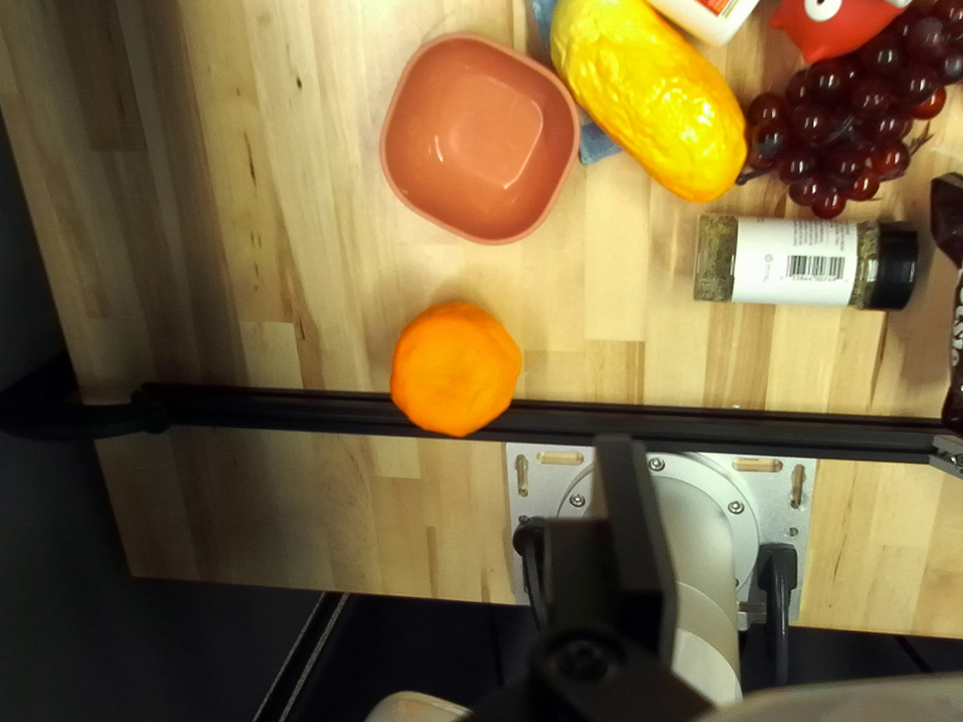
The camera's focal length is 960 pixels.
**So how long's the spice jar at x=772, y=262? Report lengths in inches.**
roughly 4.2 inches

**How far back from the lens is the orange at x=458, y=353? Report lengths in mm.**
roughly 516 millimetres

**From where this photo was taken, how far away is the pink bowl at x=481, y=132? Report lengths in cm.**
roughly 49.9 centimetres

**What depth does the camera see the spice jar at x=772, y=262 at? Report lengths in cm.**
roughly 47.4 centimetres

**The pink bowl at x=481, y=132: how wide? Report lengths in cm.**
roughly 9.5 centimetres

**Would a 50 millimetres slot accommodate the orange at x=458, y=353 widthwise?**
no

